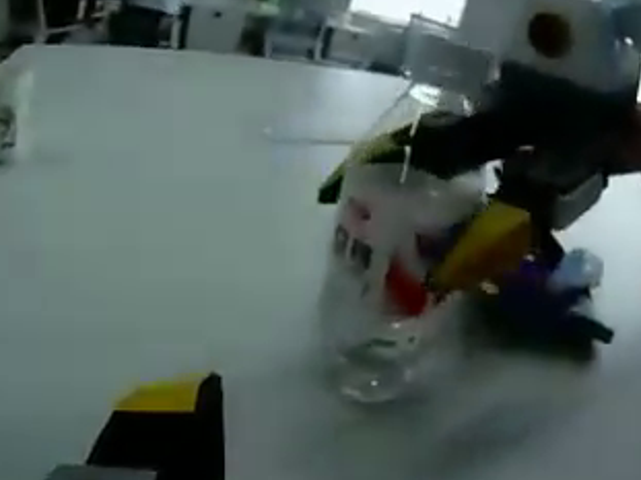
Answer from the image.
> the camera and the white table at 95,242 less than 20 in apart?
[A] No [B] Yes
[B] Yes
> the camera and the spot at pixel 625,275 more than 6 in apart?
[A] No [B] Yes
[B] Yes
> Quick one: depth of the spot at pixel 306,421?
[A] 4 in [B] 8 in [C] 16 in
[B] 8 in
